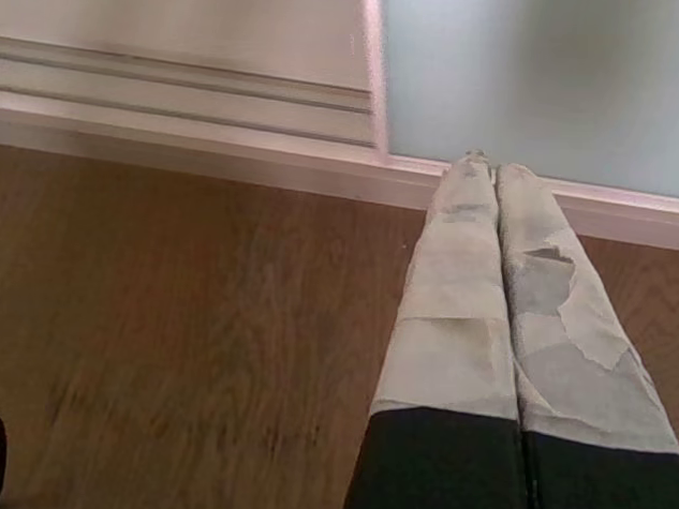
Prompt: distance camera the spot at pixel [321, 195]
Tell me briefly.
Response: About 75.3 centimeters from the camera.

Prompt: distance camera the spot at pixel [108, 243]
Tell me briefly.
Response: About 75.8 centimeters from the camera.

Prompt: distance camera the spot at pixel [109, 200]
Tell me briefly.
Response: About 77.7 centimeters from the camera.

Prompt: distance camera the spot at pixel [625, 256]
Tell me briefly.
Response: About 71.0 centimeters from the camera.

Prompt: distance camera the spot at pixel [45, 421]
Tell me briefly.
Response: About 69.8 centimeters from the camera.

